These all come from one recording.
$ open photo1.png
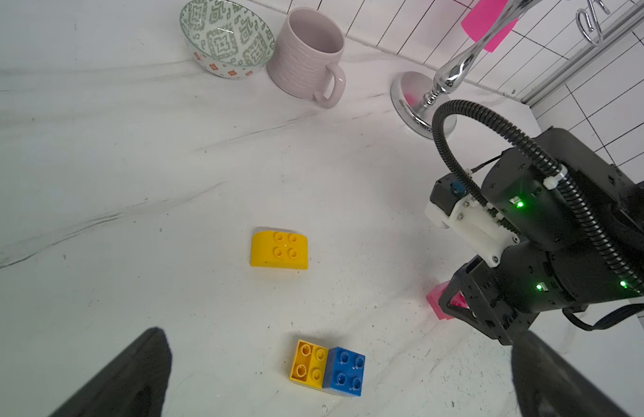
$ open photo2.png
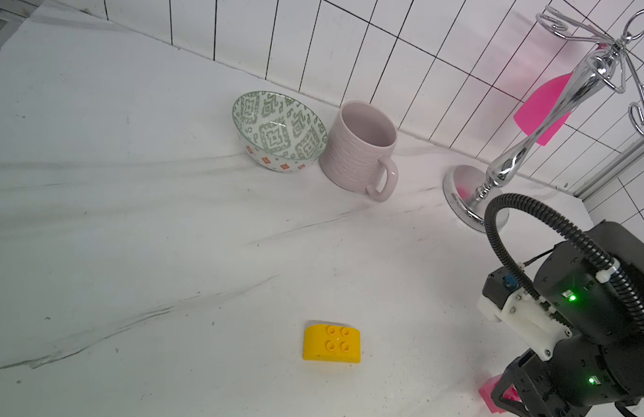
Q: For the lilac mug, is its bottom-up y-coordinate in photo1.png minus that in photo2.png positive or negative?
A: positive
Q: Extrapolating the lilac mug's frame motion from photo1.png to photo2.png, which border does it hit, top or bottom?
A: bottom
